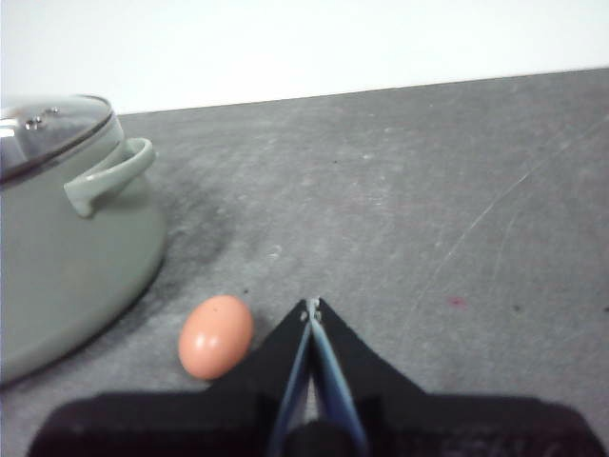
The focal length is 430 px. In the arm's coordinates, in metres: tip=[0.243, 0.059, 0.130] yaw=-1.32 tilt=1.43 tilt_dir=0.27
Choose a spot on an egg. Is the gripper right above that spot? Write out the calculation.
Egg: at (216, 333)
Where the gripper would land: below the picture
Gap right in the picture ≈ -0.070 m
Gap up in the picture ≈ 0.092 m
Picture right, in the arm's axes = (cos(yaw), sin(yaw)) = (cos(-1.32), sin(-1.32)) = (0.248, -0.969)
Picture up, in the arm's axes = (-sin(yaw), cos(yaw)) = (0.969, 0.248)
Move = gap right * picture right + gap up * picture up = -0.070 * (0.248, -0.969) + 0.092 * (0.969, 0.248) = (0.072, 0.091) m
New position = tip + move = (0.243, 0.059) + (0.072, 0.091) = (0.315, 0.150) m
Distance to move = sqrt(0.072^2 + 0.091^2) = 0.116 m
Lined up (within 0.02 m)? 0.116 >= 0.02, so no
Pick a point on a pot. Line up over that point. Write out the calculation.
Pot: at (83, 223)
Where the gripper would land: below the picture
Gap right in the picture ≈ -0.152 m
Gap up in the picture ≈ 0.139 m
Picture right, in the arm's axes = (cos(yaw), sin(yaw)) = (cos(-1.32), sin(-1.32)) = (0.248, -0.969)
Picture up, in the arm's axes = (-sin(yaw), cos(yaw)) = (0.969, 0.248)
Move = gap right * picture right + gap up * picture up = -0.152 * (0.248, -0.969) + 0.139 * (0.969, 0.248) = (0.097, 0.182) m
New position = tip + move = (0.243, 0.059) + (0.097, 0.182) = (0.340, 0.241) m
Distance to move = sqrt(0.097^2 + 0.182^2) = 0.206 m
Lined up before moving (within 0.02 m)? 0.206 >= 0.02, so no
